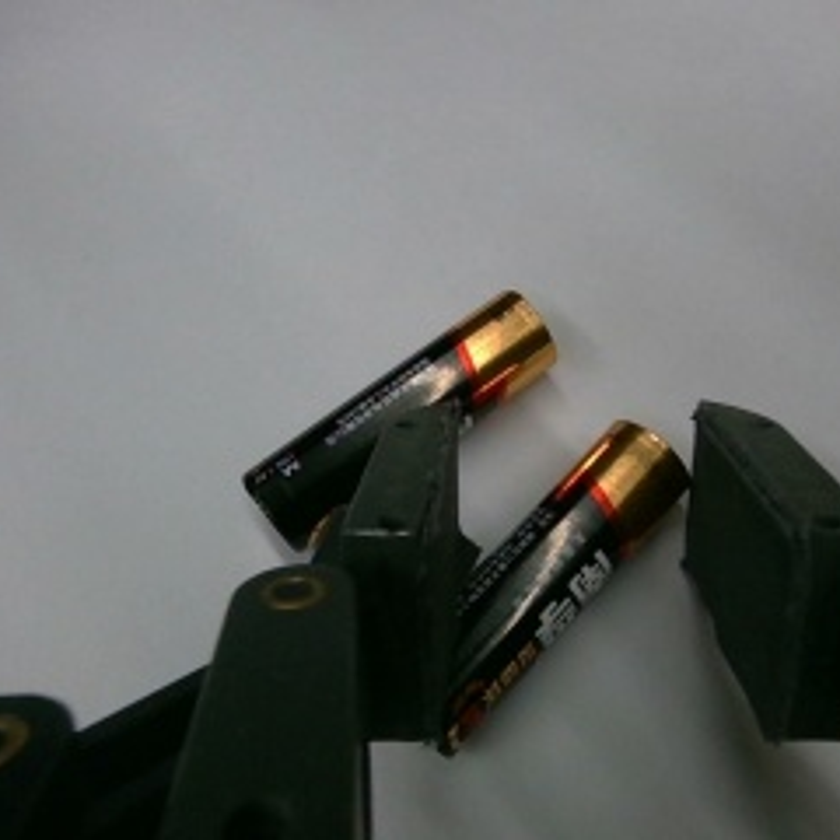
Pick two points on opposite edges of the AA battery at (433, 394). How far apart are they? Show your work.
Actual size ~ 4.8 cm
Opposite edges: (266, 516), (538, 319)
Apparent size = sqrt((538 - 266)**2 + (516 - 319)**2) = 336 px
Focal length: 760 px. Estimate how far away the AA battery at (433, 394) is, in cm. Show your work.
Distance = focal length * actual size / apparent size = 760 * 4.8 / 336 = 10.9 cm
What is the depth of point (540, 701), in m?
0.102
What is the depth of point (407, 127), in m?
0.152
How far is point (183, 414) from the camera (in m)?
0.126
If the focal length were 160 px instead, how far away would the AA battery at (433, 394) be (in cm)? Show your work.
Distance = focal length * actual size / apparent size = 160 * 4.8 / 336 = 2.3 cm
